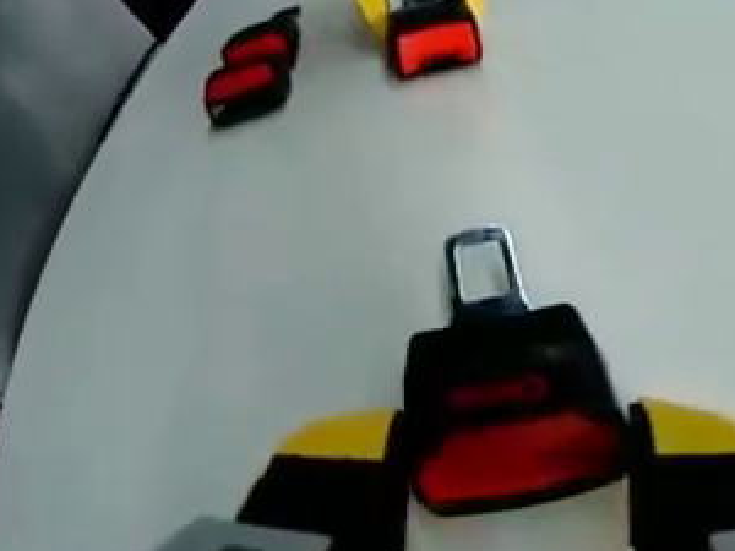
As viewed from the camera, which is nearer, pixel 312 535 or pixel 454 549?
pixel 312 535

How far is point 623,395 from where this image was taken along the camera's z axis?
0.125 m

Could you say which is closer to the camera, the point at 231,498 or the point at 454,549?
the point at 454,549

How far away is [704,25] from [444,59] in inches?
6.59

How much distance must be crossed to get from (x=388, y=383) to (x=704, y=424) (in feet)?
0.299

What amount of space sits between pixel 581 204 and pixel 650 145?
4.7 centimetres

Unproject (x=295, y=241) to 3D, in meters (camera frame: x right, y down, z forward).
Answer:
(-0.030, -0.013, 0.210)

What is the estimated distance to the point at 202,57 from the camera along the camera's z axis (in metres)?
0.420

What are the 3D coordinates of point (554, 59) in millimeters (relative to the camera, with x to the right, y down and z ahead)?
(100, -118, 251)

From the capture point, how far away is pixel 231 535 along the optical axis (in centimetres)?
6.9

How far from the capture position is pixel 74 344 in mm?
211

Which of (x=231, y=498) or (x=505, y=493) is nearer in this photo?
(x=505, y=493)

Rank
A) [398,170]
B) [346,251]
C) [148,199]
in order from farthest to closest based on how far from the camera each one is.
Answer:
[148,199] > [398,170] > [346,251]

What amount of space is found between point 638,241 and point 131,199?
26.4 centimetres

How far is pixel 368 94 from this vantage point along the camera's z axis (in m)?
0.278

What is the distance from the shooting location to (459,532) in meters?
0.118

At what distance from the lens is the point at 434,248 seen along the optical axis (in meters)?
0.184

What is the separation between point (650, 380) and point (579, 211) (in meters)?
0.073

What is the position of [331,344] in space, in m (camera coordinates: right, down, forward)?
(-0.012, 0.023, 0.170)

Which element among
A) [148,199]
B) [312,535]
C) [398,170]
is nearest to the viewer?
[312,535]

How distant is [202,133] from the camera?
0.308 m

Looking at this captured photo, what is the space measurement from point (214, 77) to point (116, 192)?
3.68 inches

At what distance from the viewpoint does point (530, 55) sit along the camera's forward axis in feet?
0.855
